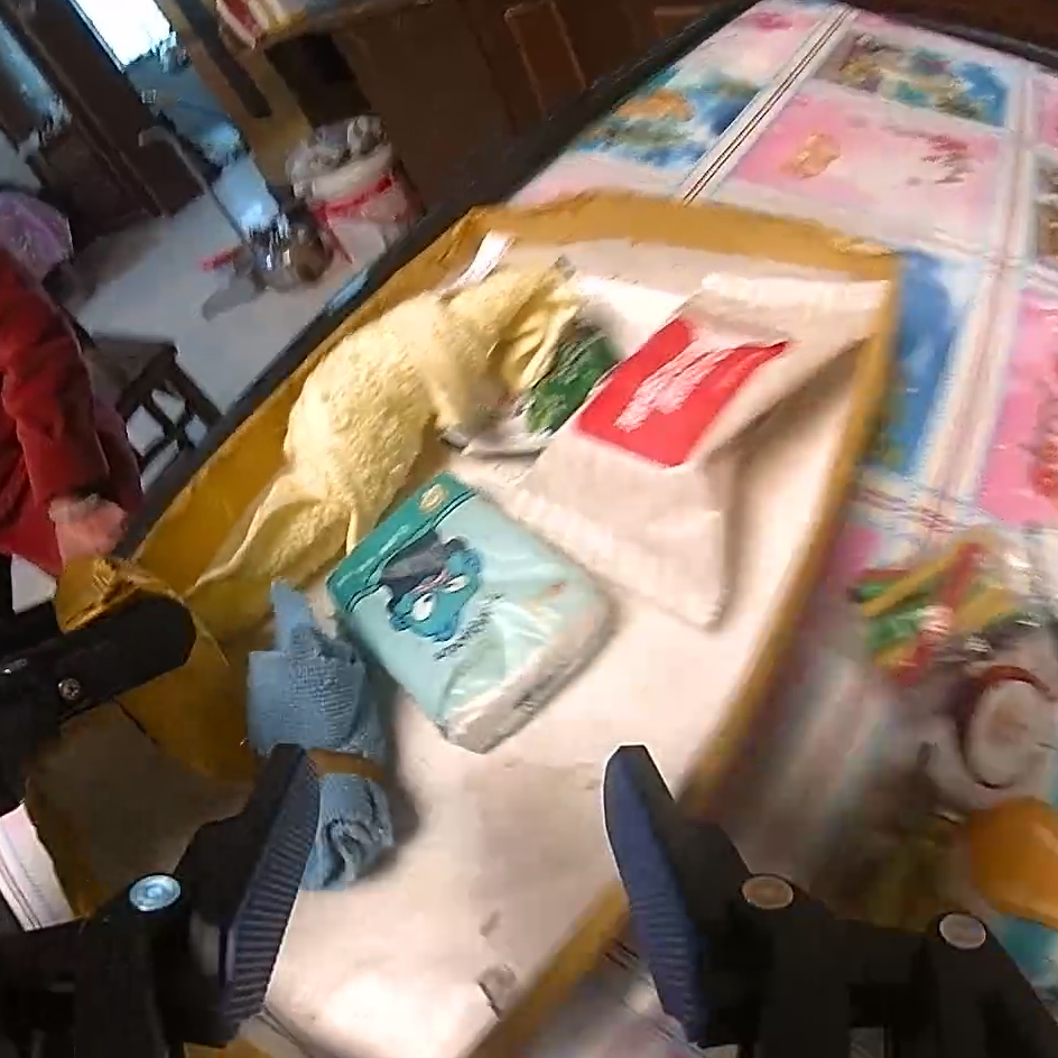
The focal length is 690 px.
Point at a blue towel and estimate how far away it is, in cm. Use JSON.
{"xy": [309, 695], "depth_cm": 17.1}
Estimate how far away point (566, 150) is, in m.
0.331
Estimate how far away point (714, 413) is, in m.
0.162
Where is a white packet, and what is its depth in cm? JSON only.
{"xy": [633, 488], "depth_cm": 17.0}
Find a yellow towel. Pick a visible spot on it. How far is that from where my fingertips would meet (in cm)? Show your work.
Where the fingertips would meet: pixel (466, 773), depth ≈ 12.9 cm
Yellow towel: pixel (427, 361), depth ≈ 20.0 cm
Ahead = object depth - fingertip depth = 20.0 - 12.9 = 7.1 cm
Right of the fingertips ≈ -1.1 cm
Down from the fingertips ≈ -10.3 cm
Straight-line distance = √(ahead² + right² + down²) = √(7.1² + (-1.1)² + (-10.3)²) = 12.6 cm
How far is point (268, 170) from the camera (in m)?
1.940
